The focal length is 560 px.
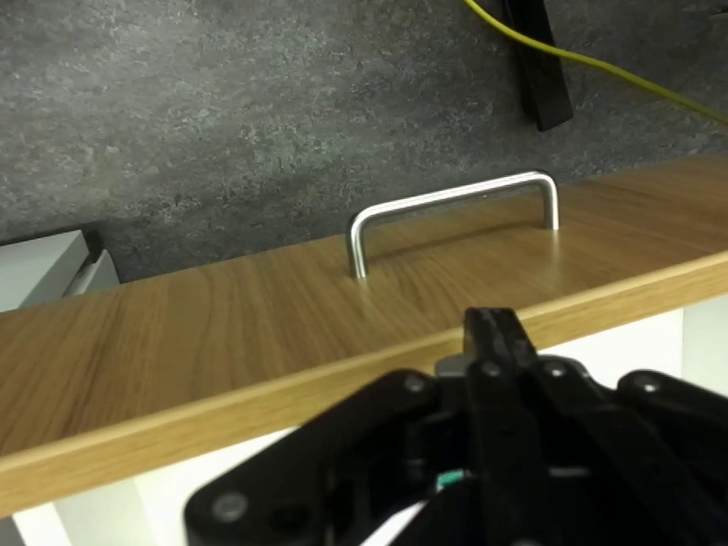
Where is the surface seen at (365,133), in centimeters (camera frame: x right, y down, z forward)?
(0.4, -25.2, 100.6)

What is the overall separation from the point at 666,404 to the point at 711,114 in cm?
72.2

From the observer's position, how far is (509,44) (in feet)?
3.370

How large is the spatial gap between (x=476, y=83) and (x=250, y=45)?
412 mm

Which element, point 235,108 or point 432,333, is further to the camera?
point 235,108

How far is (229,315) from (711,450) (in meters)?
0.177

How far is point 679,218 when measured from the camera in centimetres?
25.5

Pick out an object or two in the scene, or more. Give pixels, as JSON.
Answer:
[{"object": "handle", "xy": [455, 195]}]

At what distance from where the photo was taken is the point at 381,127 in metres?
1.010

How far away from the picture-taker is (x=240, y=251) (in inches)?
39.82

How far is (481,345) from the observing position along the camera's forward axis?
5.59 inches

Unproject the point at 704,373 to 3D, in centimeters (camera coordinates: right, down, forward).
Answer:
(22.9, 6.8, 36.6)

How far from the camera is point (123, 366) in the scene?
8.04 inches

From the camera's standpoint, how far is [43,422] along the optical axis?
0.177 meters

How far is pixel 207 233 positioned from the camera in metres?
0.986

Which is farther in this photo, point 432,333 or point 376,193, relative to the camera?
point 376,193

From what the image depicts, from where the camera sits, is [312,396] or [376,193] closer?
[312,396]

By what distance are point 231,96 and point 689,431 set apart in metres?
0.923
